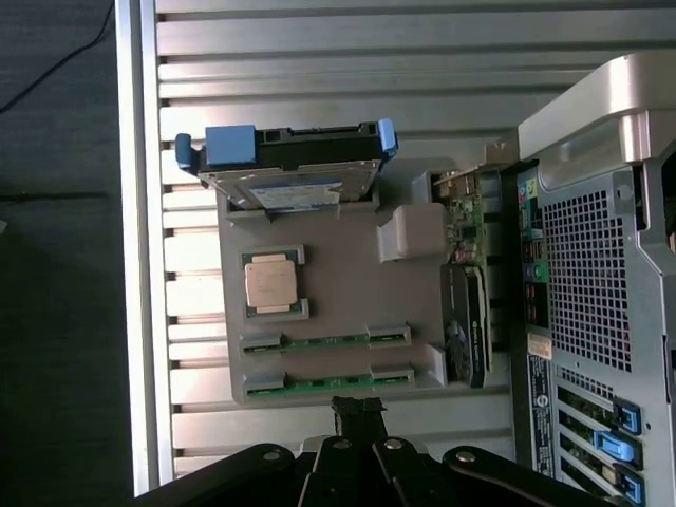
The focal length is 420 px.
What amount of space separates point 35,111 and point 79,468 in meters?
1.07

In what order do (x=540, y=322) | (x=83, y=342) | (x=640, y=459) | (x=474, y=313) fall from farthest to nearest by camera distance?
(x=83, y=342)
(x=540, y=322)
(x=474, y=313)
(x=640, y=459)

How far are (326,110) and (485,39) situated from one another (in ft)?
0.55

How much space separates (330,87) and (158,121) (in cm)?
16.2

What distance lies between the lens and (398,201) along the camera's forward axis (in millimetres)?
376

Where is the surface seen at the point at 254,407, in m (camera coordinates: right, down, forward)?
(-0.075, 0.135, 0.375)

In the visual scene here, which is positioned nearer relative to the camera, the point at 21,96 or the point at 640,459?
the point at 640,459

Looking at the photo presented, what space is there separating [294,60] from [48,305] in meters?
1.21

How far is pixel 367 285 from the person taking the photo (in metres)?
0.37

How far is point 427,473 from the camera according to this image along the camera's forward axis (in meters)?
0.09

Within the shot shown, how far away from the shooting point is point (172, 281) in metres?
0.38

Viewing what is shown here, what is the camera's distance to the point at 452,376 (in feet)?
1.11

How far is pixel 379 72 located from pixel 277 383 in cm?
29.7

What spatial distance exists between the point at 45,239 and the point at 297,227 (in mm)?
1190

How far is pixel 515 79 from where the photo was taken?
15.41 inches

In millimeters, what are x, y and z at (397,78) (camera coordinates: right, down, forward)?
(57, -169, 389)

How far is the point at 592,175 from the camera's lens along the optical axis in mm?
266

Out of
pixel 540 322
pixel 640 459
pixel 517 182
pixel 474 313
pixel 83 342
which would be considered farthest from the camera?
pixel 83 342

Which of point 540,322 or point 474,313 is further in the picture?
point 540,322

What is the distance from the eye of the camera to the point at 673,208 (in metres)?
0.36

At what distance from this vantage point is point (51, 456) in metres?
1.20

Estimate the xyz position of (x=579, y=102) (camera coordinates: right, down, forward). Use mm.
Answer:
(148, -95, 251)
